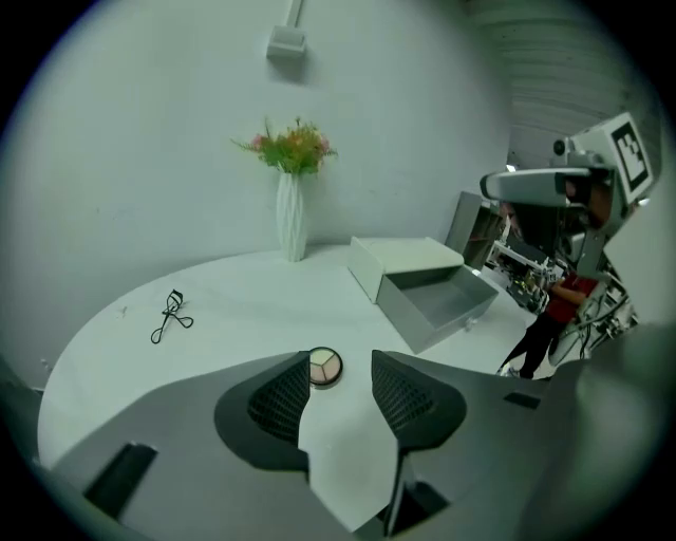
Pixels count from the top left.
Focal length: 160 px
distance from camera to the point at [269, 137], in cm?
About 24.0 cm from the camera.

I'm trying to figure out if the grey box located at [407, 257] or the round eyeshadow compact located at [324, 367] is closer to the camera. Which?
Going with the round eyeshadow compact.

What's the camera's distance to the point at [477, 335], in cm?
It's roughly 23.3 cm from the lens.

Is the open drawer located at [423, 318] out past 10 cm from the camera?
Yes

